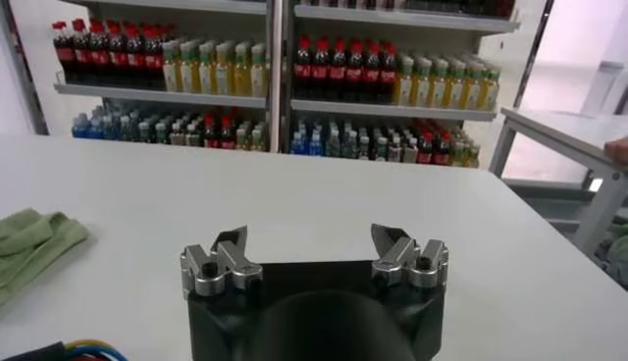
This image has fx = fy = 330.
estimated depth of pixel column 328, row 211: 0.44 metres
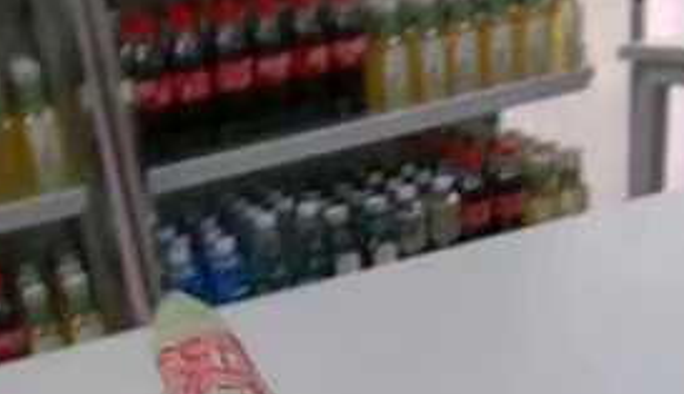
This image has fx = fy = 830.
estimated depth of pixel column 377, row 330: 0.51 metres
